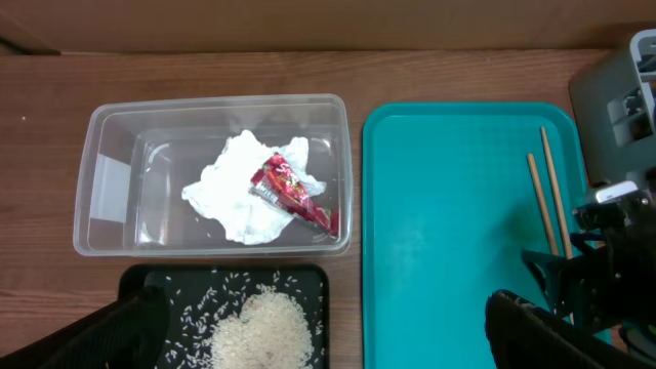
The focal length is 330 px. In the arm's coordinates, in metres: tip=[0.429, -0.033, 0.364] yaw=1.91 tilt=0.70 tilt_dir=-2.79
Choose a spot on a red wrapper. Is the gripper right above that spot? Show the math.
Red wrapper: at (279, 188)
Spot straight below the gripper: (332, 275)
Error right in the image ≈ -0.068 m
Error up in the image ≈ 0.109 m
Image right, in the arm's axes = (cos(yaw), sin(yaw)) = (cos(1.91), sin(1.91)) = (-0.333, 0.943)
Image up, in the arm's axes = (-sin(yaw), cos(yaw)) = (-0.943, -0.333)
Move = error right * image right + error up * image up = -0.068 * (-0.333, 0.943) + 0.109 * (-0.943, -0.333) = (-0.080, -0.100) m
Goal = tip + move = (0.429, -0.033) + (-0.080, -0.100) = (0.349, -0.133) m
Length of the move = sqrt((-0.080)^2 + (-0.100)^2) = 0.128 m
Lined up (within 0.02 m)? 0.128 >= 0.02, so no
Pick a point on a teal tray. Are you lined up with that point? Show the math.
Teal tray: at (452, 220)
Spot straight below the gripper: (332, 275)
Error right in the image ≈ 0.167 m
Error up in the image ≈ 0.074 m
Image right, in the arm's axes = (cos(yaw), sin(yaw)) = (cos(1.91), sin(1.91)) = (-0.333, 0.943)
Image up, in the arm's axes = (-sin(yaw), cos(yaw)) = (-0.943, -0.333)
Move = error right * image right + error up * image up = 0.167 * (-0.333, 0.943) + 0.074 * (-0.943, -0.333) = (-0.125, 0.133) m
Goal = tip + move = (0.429, -0.033) + (-0.125, 0.133) = (0.304, 0.100) m
Length of the move = sqrt((-0.125)^2 + 0.133^2) = 0.183 m
Lined up (within 0.02 m)? 0.183 >= 0.02, so no
